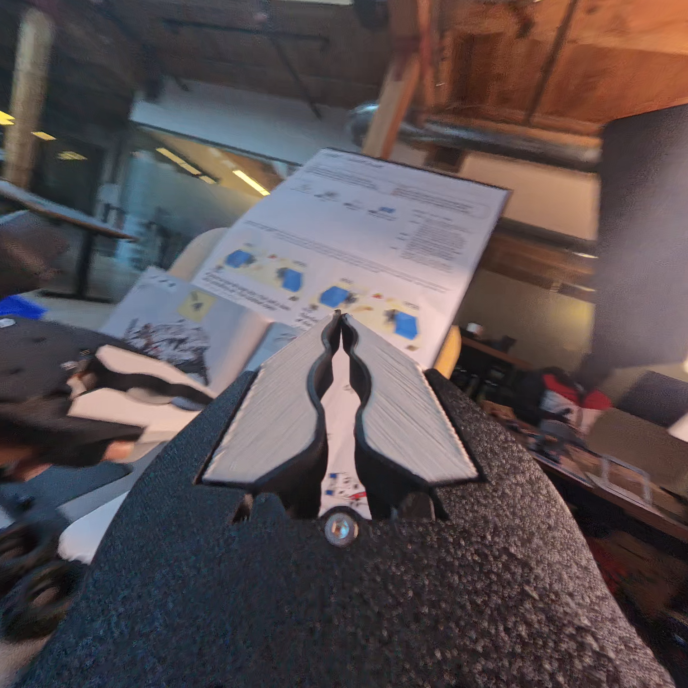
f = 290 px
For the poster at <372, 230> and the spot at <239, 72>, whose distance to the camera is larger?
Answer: The spot at <239, 72>
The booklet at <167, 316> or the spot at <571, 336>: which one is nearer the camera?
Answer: The booklet at <167, 316>
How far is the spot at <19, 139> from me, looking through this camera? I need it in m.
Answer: About 3.74 m
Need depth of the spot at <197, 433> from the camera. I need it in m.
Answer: About 0.07 m
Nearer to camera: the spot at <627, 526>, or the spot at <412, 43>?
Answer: The spot at <627, 526>
